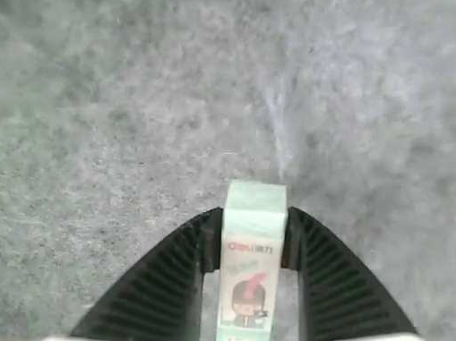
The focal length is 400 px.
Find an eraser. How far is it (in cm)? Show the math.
Pixel: (255, 271)
Edges: (221, 272), (278, 278)
Size in the image = sqrt((278 - 221)**2 + (278 - 272)**2) = 57 px
True size ~ 1.8 cm
Depth = focal length * true size / size in the image = 400 * 1.8 / 57 = 12.6 cm
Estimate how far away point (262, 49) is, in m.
0.149
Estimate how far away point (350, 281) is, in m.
0.100
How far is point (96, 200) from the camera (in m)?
0.163
